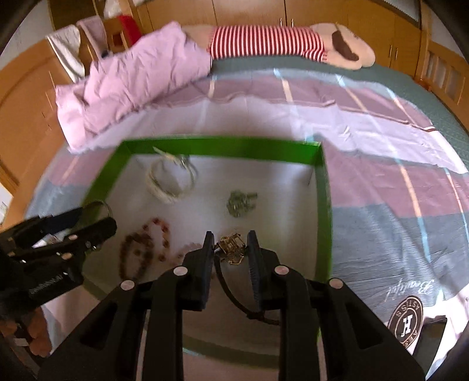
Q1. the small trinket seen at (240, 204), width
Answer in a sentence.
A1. A grasp on the small trinket seen at (240, 204) requires a jaw opening of about 1.4 in.

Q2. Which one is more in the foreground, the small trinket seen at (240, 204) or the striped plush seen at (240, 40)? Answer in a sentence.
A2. Between the small trinket seen at (240, 204) and the striped plush seen at (240, 40), the one that comes first in depth is the small trinket.

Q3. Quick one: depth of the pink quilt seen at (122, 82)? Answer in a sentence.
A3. The distance from the camera to the pink quilt seen at (122, 82) is 14.9 in.

